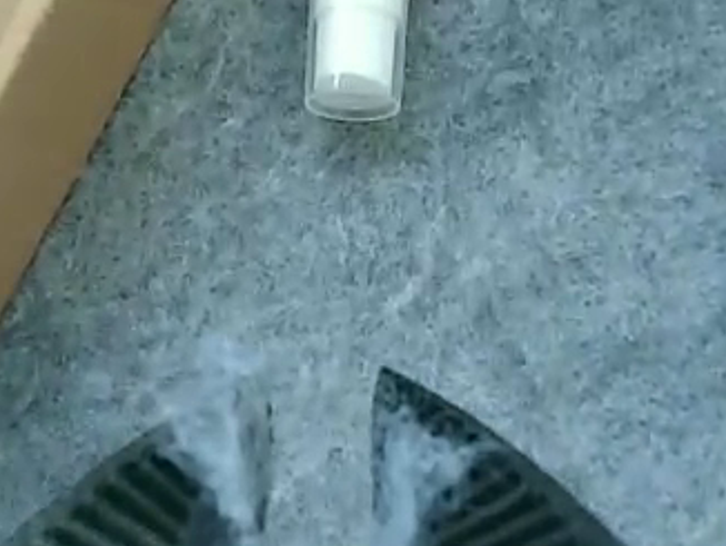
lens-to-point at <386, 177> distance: 18.9 cm
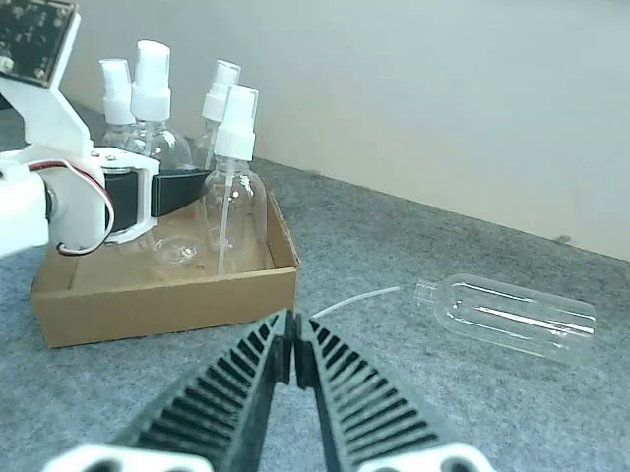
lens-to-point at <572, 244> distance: 42.3 cm
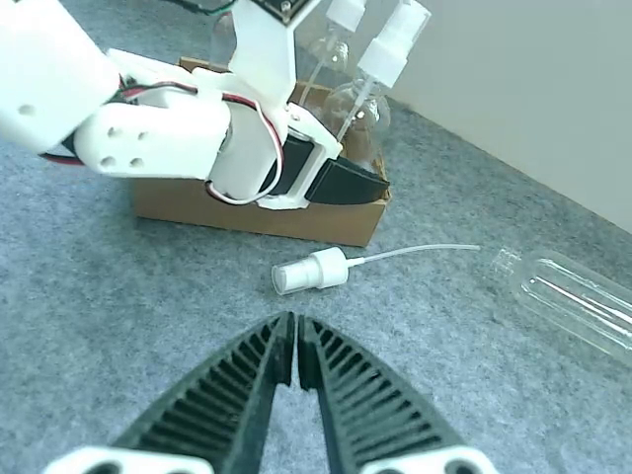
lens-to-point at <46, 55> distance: 11.9 cm
